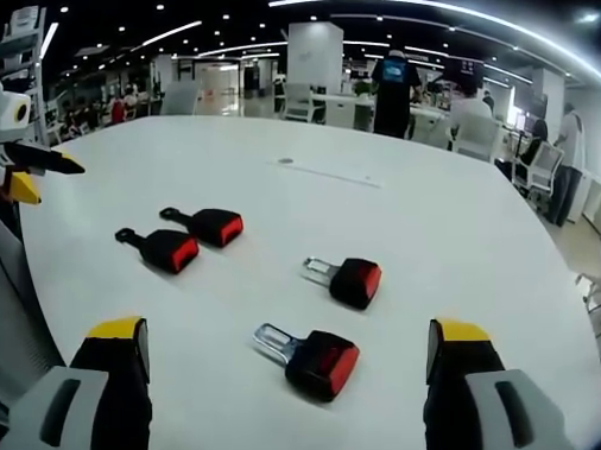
The camera is separated from pixel <77, 289> by 23 cm.
Relative to the camera, pixel <304, 268> sits at a depth of 32 cm.
Straight-line distance, pixel <341, 138> to pixel <473, 279>: 80 cm.
Pixel <473, 279> is at a depth of 30 cm.
